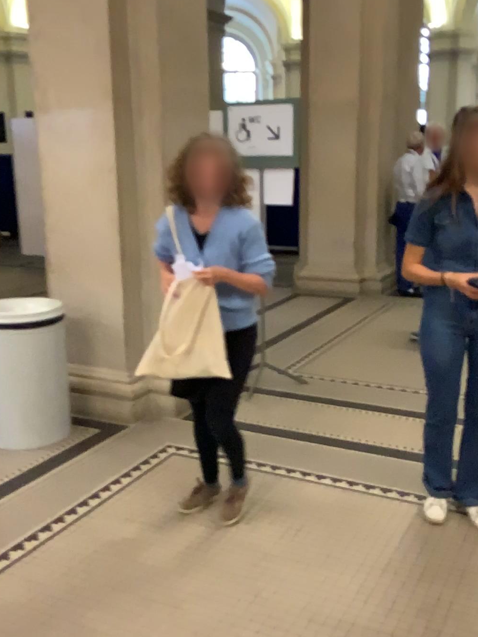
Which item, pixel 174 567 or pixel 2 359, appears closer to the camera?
pixel 174 567

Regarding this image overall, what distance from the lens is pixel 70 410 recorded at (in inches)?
173

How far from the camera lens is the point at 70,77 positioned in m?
4.09

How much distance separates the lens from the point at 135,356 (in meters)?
4.25

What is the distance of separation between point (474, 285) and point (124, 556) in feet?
5.53

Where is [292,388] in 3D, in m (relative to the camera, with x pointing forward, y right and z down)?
(4.71, 0.33, 0.44)

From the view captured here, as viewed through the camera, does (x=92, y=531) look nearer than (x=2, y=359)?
Yes

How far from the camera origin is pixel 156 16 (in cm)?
400

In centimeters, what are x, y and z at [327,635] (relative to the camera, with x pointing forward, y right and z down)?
(240, 28, 101)

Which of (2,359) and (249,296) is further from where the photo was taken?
(2,359)

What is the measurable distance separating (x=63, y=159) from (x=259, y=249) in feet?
5.97

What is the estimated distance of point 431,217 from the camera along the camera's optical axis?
115 inches

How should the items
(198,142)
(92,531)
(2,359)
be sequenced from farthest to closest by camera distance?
(2,359) → (92,531) → (198,142)

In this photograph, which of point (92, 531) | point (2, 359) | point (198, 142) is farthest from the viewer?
point (2, 359)

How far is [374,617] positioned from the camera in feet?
8.16

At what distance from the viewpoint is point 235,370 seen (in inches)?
118

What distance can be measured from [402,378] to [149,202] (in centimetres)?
200

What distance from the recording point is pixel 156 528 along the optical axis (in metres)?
3.09

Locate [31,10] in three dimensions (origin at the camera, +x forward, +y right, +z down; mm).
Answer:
(4160, -1144, -1699)

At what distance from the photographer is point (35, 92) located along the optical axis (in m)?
4.29

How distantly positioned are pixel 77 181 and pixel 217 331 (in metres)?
1.76

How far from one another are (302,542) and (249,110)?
274cm

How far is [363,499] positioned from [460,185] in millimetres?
1426
